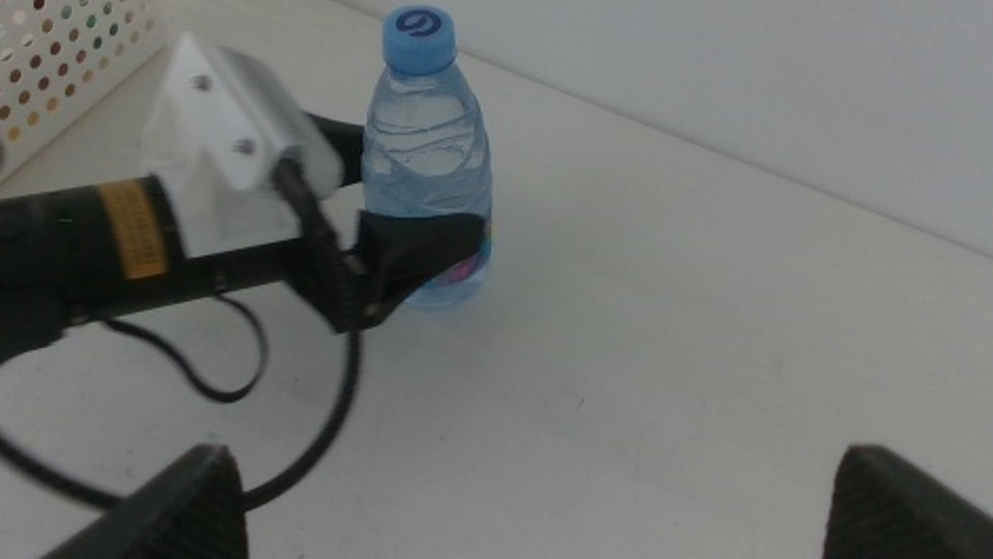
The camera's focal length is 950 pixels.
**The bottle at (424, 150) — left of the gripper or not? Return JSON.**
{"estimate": true}

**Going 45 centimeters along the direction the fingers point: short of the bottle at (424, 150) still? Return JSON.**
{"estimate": false}

